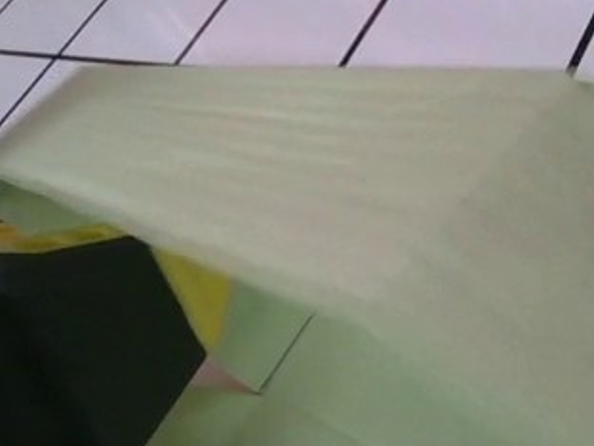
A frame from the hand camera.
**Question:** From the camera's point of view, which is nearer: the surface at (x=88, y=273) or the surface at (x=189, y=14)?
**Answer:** The surface at (x=88, y=273)

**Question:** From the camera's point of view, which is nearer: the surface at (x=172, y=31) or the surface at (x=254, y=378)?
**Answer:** The surface at (x=254, y=378)

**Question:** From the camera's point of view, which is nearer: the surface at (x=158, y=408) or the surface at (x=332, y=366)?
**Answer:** The surface at (x=158, y=408)

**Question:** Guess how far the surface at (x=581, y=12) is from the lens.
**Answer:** ~27.2 centimetres

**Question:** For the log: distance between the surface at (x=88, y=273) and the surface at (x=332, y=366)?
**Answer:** ~8.8 centimetres

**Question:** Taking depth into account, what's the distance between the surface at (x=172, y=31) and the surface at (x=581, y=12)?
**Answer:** ~21.4 centimetres

